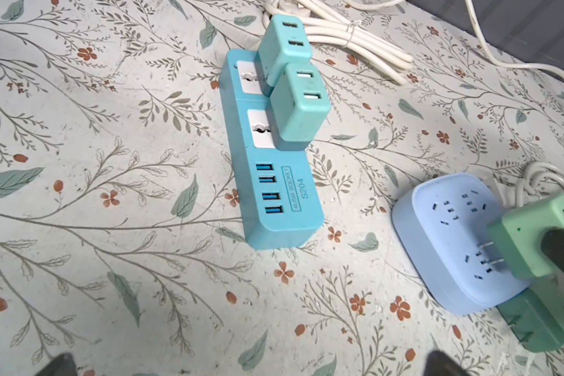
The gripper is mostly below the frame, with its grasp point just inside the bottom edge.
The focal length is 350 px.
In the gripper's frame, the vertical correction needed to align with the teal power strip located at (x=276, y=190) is 3.0 cm down.
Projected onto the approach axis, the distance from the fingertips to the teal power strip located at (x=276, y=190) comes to 14.9 cm.
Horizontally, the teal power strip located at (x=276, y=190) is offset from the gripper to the right.
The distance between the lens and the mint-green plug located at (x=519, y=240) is 23.5 cm.
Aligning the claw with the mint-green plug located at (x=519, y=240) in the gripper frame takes 18.5 cm to the right and 5.5 cm down.
